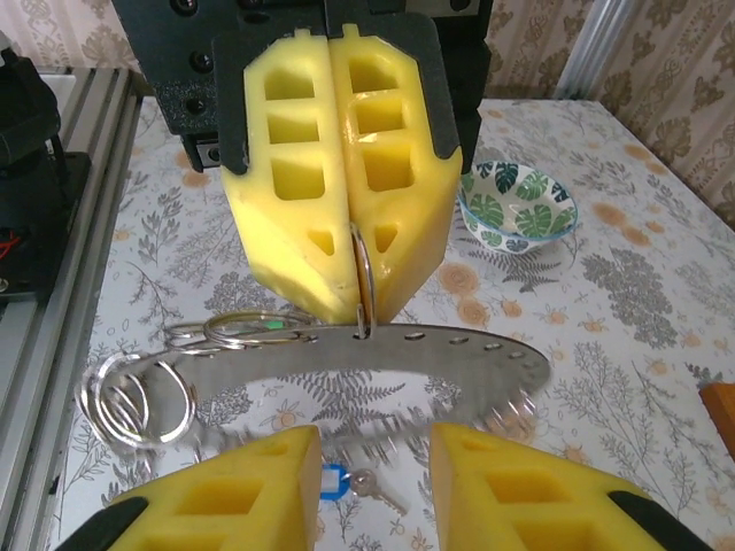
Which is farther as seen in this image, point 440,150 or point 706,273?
point 706,273

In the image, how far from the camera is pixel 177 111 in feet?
0.44

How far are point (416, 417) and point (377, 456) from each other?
4.3 centimetres

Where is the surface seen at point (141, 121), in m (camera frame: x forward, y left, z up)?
(0.552, 0.284, 0.191)

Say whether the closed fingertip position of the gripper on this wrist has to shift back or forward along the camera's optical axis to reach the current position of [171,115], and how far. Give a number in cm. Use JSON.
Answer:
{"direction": "forward", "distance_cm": 4.2}

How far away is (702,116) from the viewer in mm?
593

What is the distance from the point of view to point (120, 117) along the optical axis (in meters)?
0.56

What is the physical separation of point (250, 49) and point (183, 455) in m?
0.28

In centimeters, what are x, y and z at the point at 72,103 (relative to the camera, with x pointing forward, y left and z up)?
(55.4, 37.3, 21.4)

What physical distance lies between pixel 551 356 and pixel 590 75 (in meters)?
0.60

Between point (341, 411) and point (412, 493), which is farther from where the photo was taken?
point (341, 411)

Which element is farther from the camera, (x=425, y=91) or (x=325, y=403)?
(x=325, y=403)

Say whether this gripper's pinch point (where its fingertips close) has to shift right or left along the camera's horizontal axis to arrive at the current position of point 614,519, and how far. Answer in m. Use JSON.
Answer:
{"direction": "right", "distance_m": 0.030}

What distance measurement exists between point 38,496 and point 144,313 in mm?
142

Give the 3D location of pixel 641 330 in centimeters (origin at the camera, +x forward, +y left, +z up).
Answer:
(42.2, -25.7, -5.2)

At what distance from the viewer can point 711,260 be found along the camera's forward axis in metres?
0.51

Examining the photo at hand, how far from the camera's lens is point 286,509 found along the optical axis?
0.201 feet

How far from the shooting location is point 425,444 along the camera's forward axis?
0.33 m

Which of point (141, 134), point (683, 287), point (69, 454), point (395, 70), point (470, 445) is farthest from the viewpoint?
point (141, 134)

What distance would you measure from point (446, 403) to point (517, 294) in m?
0.14

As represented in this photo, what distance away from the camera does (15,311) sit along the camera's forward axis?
0.36 m

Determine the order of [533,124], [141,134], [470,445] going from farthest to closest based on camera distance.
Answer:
[533,124]
[141,134]
[470,445]

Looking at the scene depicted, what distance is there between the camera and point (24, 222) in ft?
1.26

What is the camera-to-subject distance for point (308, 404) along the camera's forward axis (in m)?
0.34

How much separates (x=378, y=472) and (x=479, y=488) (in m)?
0.27

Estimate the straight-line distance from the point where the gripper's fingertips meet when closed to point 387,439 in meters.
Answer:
0.25

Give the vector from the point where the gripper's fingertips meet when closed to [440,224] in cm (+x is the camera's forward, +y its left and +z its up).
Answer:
(0.5, -1.4, 4.7)
